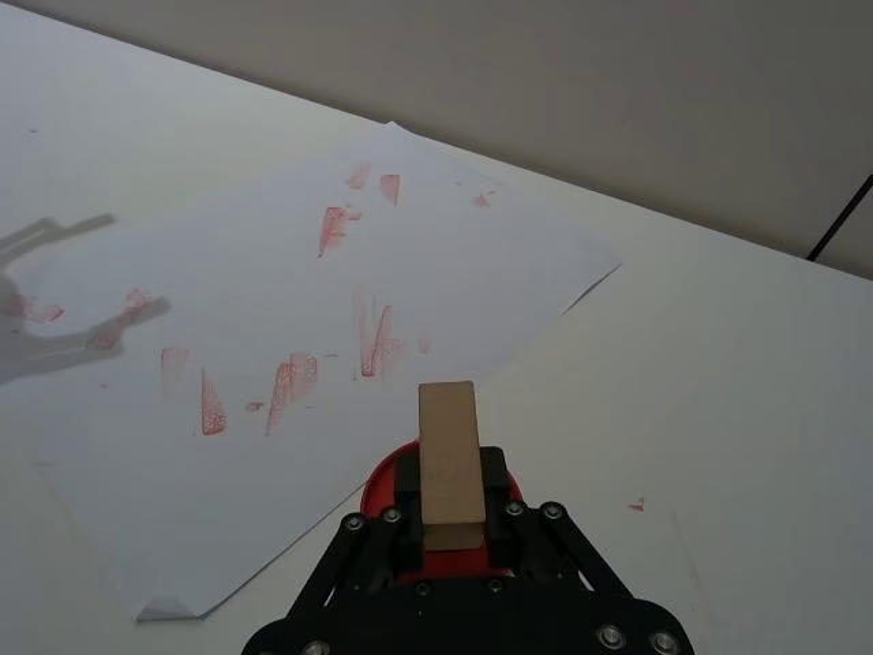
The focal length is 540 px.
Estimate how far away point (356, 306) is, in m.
0.291
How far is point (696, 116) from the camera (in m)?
0.336
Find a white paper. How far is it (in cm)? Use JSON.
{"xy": [465, 266], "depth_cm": 31.8}
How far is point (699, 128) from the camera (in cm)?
33.9
